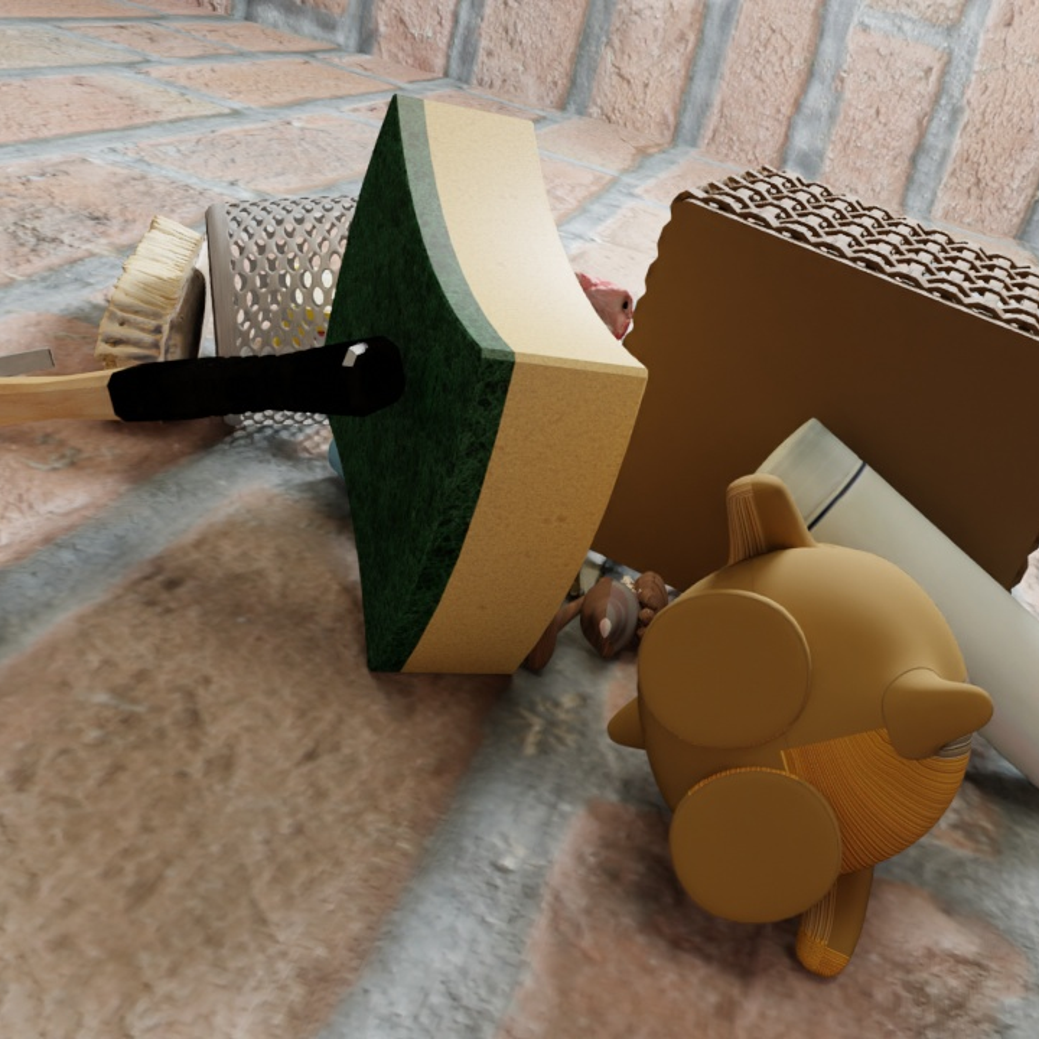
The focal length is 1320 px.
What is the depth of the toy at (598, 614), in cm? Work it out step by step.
Endpoints: (528, 671), (660, 577)
Real span ≈ 8.7 cm
Span in pixels = sqrt((660 - 528)^2 + (671 - 577)^2) = 162 px
Depth = focal length * real span / span in pixels = 1320 * 8.7 / 162 = 70.9 cm
